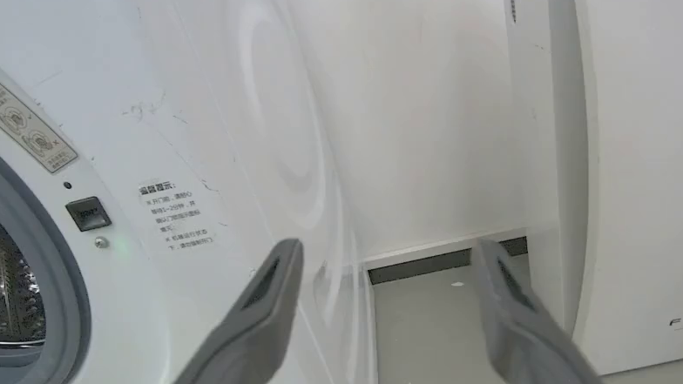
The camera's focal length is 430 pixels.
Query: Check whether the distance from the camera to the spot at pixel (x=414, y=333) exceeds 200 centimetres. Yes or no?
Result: No.
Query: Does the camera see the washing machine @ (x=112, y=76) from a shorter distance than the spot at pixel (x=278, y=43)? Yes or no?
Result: Yes.
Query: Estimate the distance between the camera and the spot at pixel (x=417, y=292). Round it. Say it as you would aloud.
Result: Eighty-seven centimetres.
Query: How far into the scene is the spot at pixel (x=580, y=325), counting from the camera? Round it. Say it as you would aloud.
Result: Fifty-three centimetres.
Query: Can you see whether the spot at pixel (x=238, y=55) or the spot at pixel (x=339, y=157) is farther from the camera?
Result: The spot at pixel (x=339, y=157).
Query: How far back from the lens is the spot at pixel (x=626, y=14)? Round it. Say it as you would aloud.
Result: Thirty-six centimetres.
